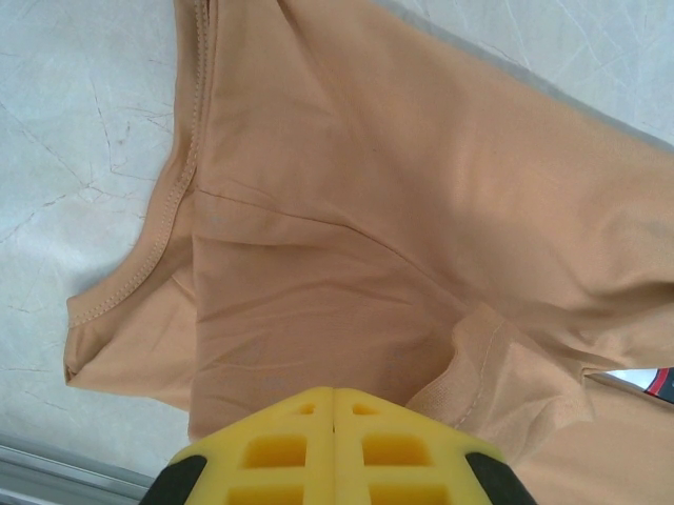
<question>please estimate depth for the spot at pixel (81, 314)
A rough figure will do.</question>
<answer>0.20 m</answer>
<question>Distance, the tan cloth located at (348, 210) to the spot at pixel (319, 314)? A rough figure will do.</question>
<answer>0.05 m</answer>
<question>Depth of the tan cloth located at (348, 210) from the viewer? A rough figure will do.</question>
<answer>0.19 m</answer>
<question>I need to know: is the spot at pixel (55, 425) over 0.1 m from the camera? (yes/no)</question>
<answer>yes</answer>
